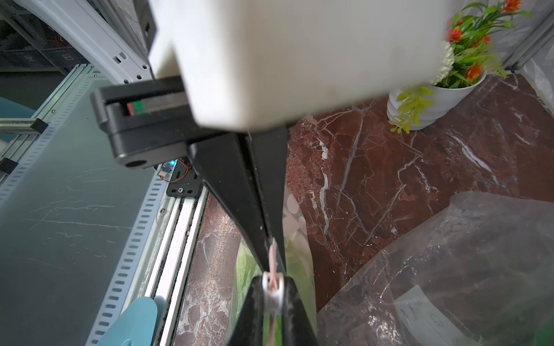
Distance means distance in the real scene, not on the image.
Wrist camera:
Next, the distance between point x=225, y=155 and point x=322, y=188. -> 32.0 centimeters
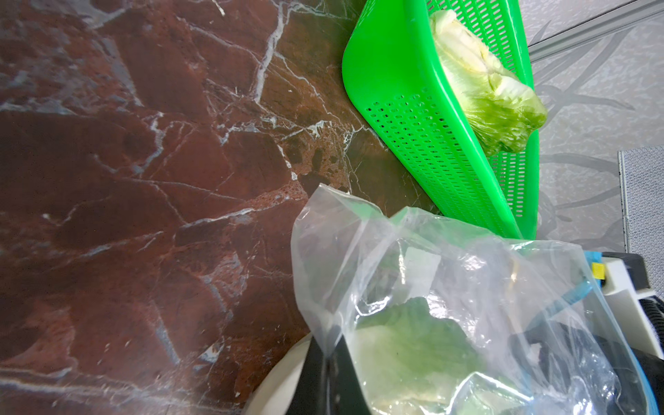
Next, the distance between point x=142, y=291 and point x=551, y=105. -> 85.3 centimeters
